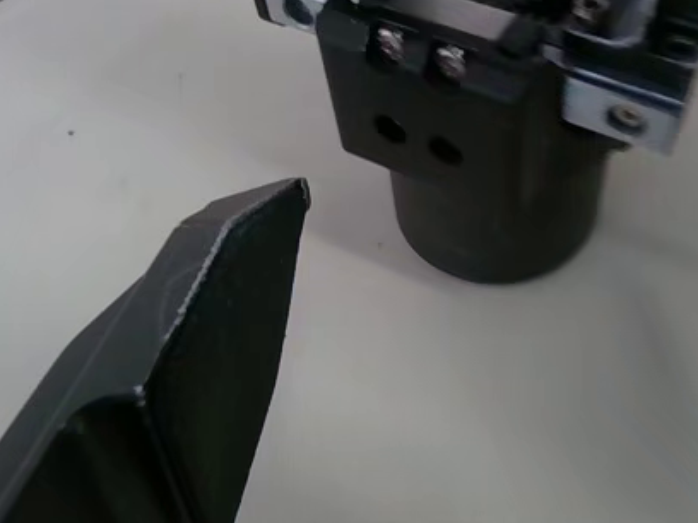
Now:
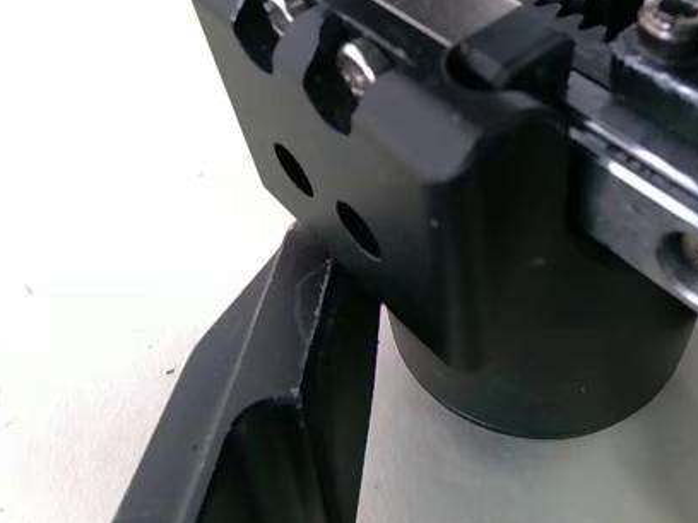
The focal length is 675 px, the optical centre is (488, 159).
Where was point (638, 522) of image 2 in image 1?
[693, 343]
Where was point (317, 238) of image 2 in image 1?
on the gripper
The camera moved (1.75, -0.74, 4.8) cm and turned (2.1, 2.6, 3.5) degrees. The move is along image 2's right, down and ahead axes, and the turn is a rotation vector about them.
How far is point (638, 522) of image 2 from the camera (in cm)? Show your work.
Same point in image 1: (693, 343)
Lens distortion: small
Without the rotation = (693, 343) rotated by (-2.1, -2.6, -3.5) degrees = (673, 355)
Parallax in y = 355 − 522 = -167 px
Pixels from centre = 355 − 159 = 196 px
Depth = (focal length × move down − pixels from centre × move ahead) / parallax = (675 × (-0.74) − 196 × 4.8) / (-167) = (-499.5 − 940.8) / (-167) = -1440.3 / (-167) = 8.6 cm
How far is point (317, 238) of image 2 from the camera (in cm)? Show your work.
Same point in image 1: it moves with the camera, so can't triangulate
Depth ≈ 7.0 cm
